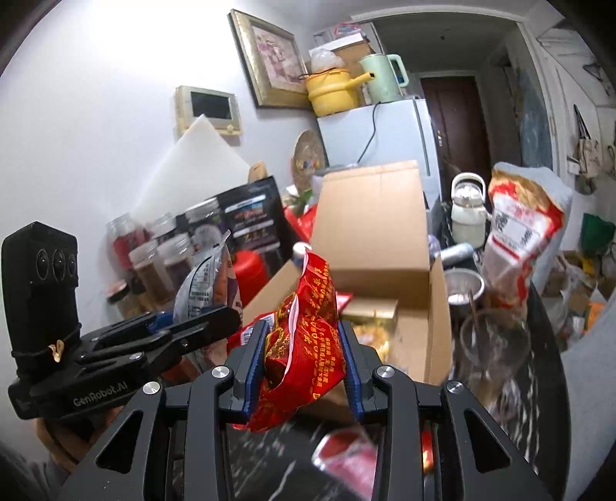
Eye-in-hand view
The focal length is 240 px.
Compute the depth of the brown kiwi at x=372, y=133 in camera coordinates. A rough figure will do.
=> not found
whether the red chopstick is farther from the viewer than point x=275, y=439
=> not in frame
